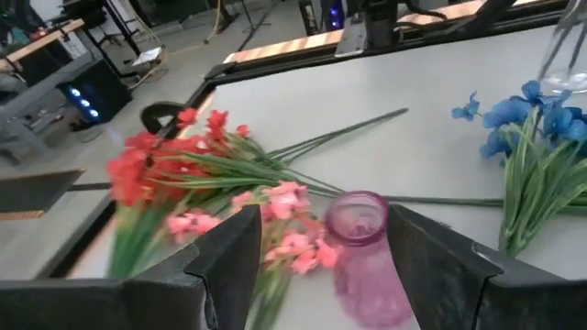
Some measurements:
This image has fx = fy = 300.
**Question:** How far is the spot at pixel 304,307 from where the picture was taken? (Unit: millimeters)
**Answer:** Estimated at 244 mm.

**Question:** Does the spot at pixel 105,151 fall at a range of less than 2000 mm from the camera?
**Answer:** Nope

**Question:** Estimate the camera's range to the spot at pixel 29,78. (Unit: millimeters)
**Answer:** Roughly 2745 mm.

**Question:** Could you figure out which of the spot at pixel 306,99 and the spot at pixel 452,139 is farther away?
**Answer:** The farther one is the spot at pixel 306,99.

